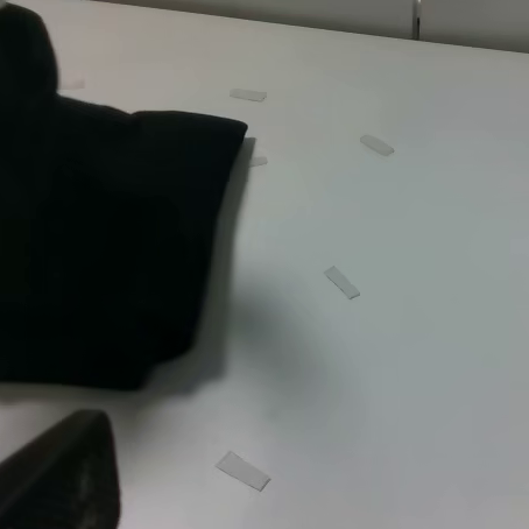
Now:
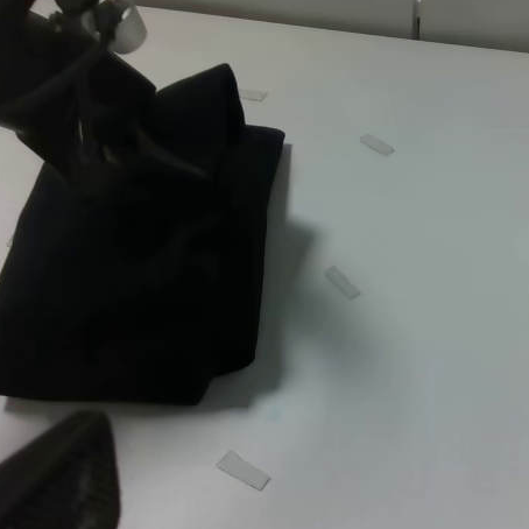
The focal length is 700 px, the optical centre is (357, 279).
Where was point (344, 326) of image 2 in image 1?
[343, 326]
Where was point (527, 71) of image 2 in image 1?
[526, 71]
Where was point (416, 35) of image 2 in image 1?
[416, 35]
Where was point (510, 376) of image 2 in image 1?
[511, 377]
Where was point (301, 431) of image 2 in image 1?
[300, 432]
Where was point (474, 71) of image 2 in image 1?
[474, 71]
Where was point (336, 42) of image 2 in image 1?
[334, 42]
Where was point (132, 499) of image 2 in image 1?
[129, 500]
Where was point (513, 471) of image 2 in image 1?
[514, 472]
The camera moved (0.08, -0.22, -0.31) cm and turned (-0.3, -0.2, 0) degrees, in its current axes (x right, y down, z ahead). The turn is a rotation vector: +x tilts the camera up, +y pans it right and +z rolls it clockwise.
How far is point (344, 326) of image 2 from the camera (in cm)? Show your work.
Match in image 1: (343, 326)
Lens distortion: small
Without the rotation = (343, 326) rotated by (0.3, 0.2, 0) degrees = (345, 322)
Disparity in y = 322 − 326 = -4 px, too small to triangulate
Depth by eye ≈ 43.0 cm
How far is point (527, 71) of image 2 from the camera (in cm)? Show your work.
Match in image 1: (526, 71)
Lens distortion: small
Without the rotation = (526, 71) rotated by (0.3, 0.2, 0) degrees = (529, 67)
Disparity in y = 67 − 71 = -4 px, too small to triangulate
Depth by eye ≈ 60.9 cm
